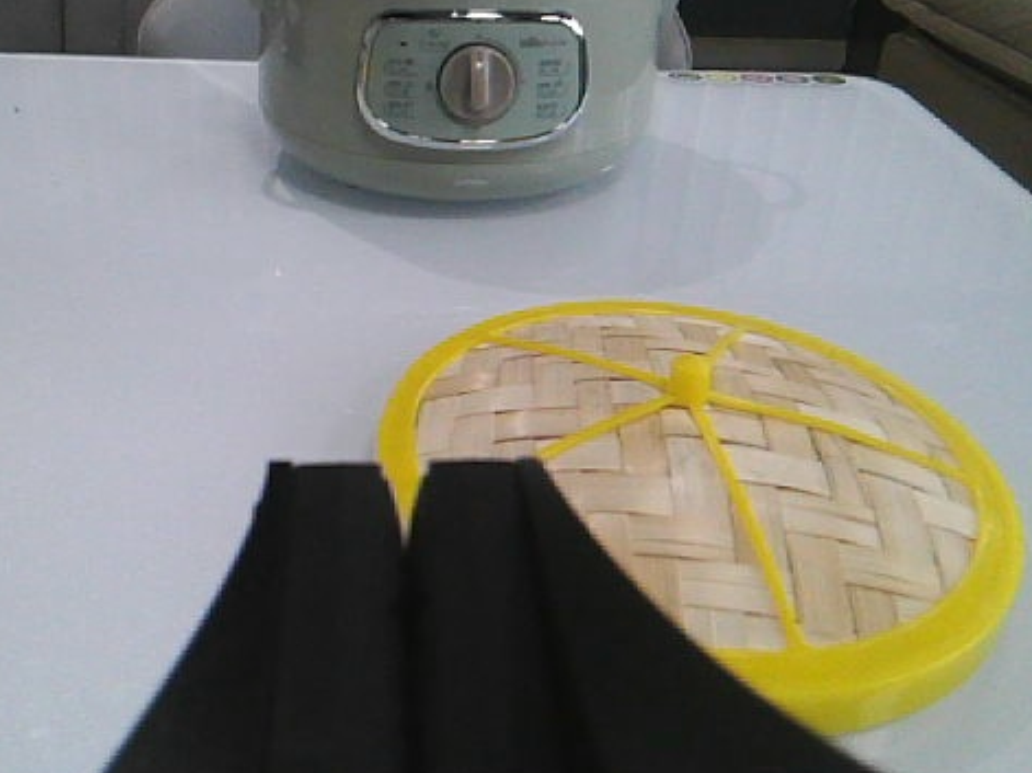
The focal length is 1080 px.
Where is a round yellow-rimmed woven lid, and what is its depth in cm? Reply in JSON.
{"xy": [807, 515], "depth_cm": 34.3}
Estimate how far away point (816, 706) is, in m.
0.300
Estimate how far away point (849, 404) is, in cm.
40.3
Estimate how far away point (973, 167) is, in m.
0.705
